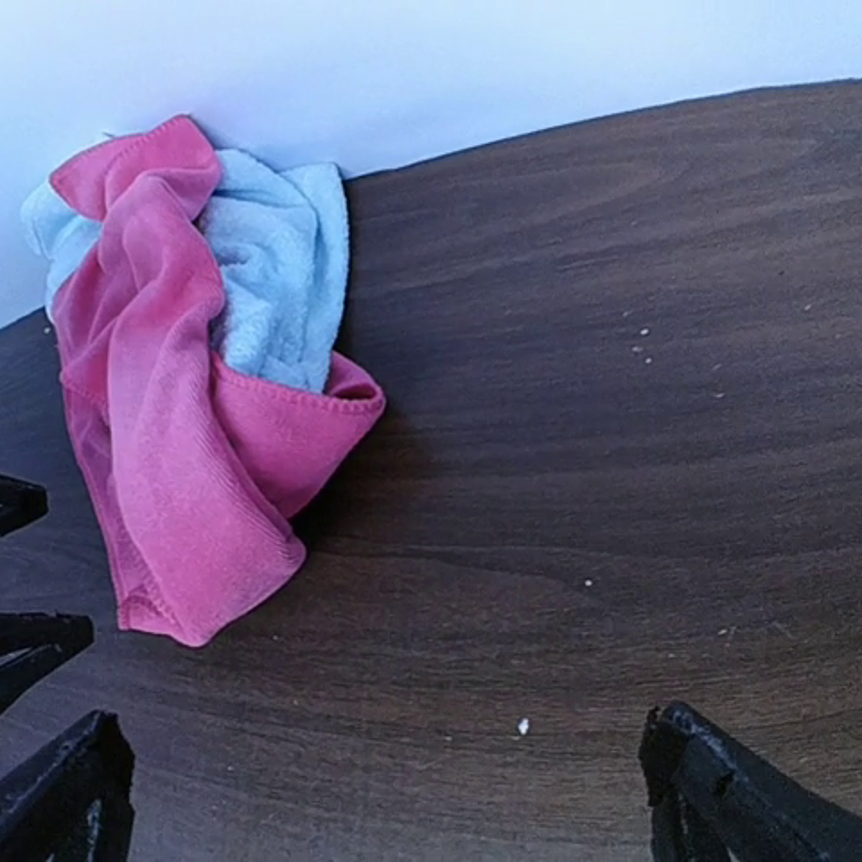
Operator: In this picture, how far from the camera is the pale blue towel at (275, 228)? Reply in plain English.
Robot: The pale blue towel at (275, 228) appears at a camera distance of 29.5 cm.
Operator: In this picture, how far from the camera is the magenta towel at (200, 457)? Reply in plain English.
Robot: The magenta towel at (200, 457) appears at a camera distance of 20.3 cm.
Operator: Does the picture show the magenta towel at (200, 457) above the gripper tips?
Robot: Yes.
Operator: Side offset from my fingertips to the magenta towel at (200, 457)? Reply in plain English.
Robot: The lateral move that lines the hand up with the magenta towel at (200, 457) is 6.3 cm to the left.
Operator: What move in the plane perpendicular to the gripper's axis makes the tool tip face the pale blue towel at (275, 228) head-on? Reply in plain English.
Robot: Lining up the fingers on the pale blue towel at (275, 228) means moving them 5.5 cm to the left and 6.1 cm up.
